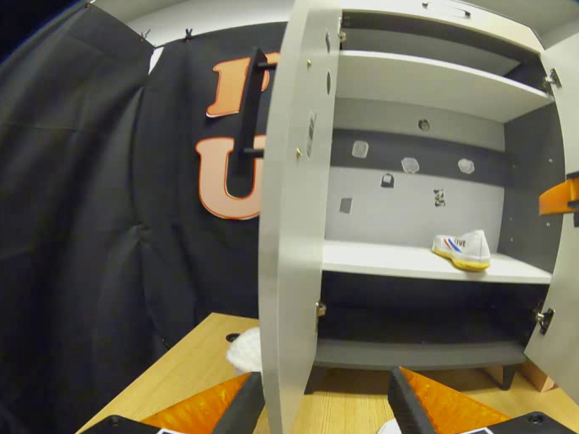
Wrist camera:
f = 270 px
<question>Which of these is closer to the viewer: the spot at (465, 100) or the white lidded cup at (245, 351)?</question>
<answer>white lidded cup at (245, 351)</answer>
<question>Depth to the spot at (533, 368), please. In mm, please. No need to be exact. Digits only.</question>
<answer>341</answer>
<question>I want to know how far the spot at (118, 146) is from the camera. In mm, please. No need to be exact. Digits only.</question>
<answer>821</answer>
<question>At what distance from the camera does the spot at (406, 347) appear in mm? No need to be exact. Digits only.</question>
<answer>422</answer>
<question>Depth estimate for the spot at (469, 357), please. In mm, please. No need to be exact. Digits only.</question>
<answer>353</answer>
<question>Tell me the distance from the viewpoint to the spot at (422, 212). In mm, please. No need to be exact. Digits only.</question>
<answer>643</answer>
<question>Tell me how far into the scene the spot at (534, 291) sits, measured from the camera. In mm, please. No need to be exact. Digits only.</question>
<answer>365</answer>
